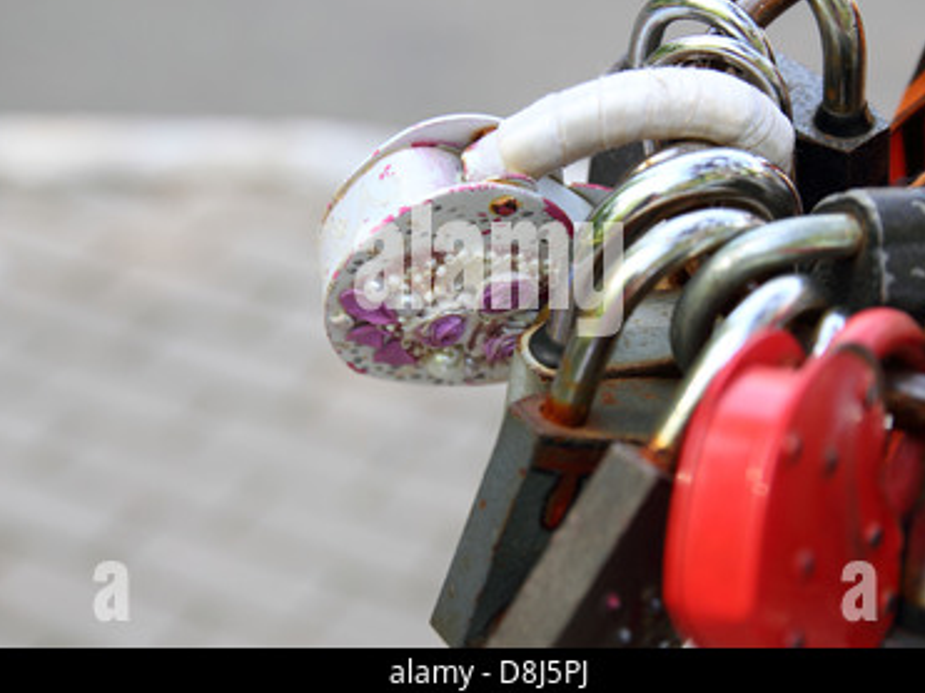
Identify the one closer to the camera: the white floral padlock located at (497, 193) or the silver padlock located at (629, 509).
the silver padlock
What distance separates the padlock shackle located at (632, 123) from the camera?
about 46.0 cm
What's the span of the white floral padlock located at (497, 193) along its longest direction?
about 8.9 cm
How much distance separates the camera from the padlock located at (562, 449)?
about 43.0 cm
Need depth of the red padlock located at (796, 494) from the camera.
about 37.8 cm
